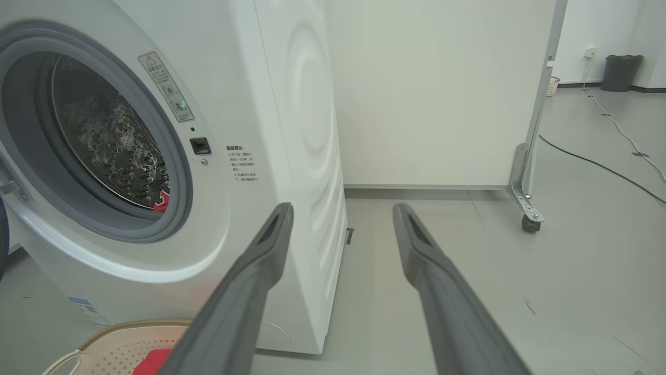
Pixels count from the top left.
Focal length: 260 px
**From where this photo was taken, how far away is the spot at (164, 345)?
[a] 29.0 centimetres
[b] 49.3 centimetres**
[b] 49.3 centimetres

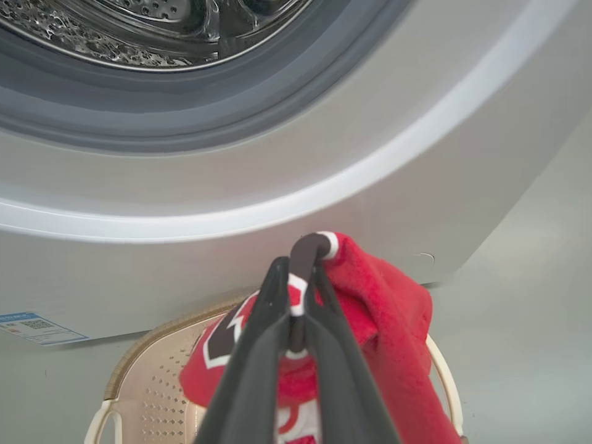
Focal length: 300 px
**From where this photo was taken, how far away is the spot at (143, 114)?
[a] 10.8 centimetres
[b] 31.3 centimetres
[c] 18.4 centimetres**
[c] 18.4 centimetres

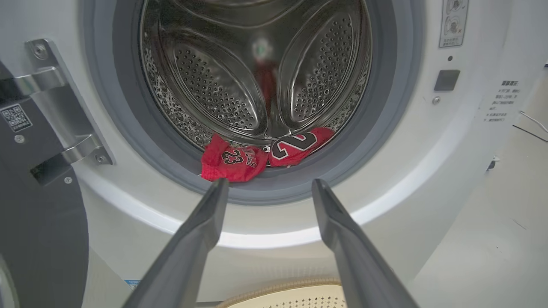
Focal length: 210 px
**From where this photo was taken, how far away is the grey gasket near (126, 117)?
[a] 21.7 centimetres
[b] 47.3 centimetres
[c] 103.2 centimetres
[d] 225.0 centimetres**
[a] 21.7 centimetres

